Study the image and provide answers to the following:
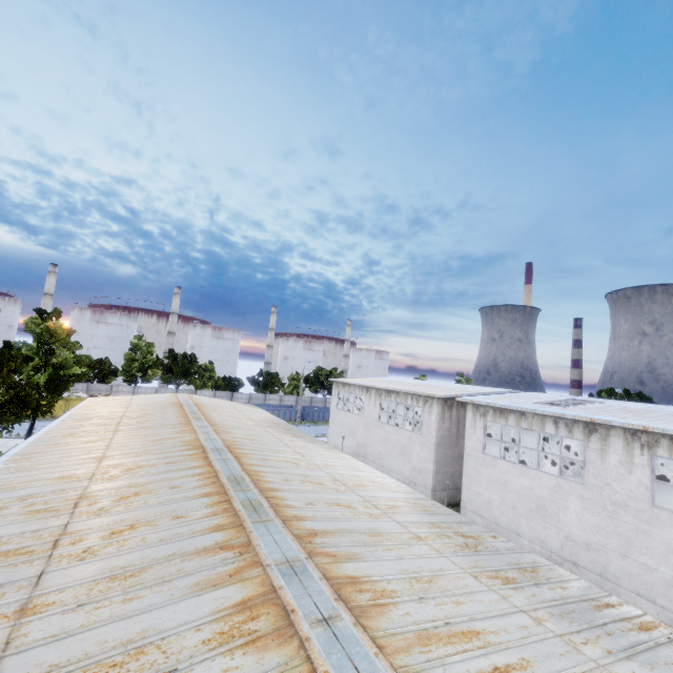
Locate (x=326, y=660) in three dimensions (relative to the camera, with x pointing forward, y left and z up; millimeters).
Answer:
(3840, 114, -3702)

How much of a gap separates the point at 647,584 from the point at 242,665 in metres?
17.7

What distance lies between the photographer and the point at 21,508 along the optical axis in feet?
25.1

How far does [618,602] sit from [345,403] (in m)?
33.0

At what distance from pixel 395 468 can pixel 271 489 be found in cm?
2061

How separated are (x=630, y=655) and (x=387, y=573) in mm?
3672

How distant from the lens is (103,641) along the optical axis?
4.10m

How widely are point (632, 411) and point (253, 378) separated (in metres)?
55.6

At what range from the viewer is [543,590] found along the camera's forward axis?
21.5ft

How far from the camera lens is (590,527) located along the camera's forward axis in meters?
15.4

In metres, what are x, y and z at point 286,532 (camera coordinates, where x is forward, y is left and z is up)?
(6.71, 1.00, -3.91)

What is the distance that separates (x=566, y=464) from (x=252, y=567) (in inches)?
1178

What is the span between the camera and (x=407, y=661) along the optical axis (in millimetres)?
3994

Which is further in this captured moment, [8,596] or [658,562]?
[658,562]

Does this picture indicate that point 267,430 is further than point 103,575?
Yes

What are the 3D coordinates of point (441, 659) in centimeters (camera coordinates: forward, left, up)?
(414, -129, -398)

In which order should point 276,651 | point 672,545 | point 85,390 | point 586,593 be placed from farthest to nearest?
point 85,390, point 672,545, point 586,593, point 276,651

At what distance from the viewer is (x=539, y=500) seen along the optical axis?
17.4 metres

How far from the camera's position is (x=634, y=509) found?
14.1 m

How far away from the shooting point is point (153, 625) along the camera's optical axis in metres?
4.35

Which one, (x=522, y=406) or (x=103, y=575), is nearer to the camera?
(x=103, y=575)

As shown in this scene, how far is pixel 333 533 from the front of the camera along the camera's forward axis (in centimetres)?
714

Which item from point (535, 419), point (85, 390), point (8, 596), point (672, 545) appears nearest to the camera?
point (8, 596)
